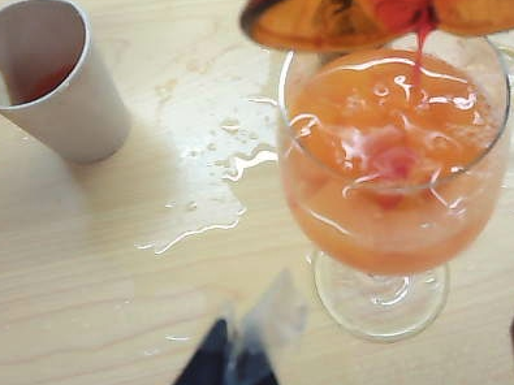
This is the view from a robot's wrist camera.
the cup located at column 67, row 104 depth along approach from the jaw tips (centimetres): 22.0
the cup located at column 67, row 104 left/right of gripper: left
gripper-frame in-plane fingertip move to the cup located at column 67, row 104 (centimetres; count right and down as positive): -11.6, 7.7
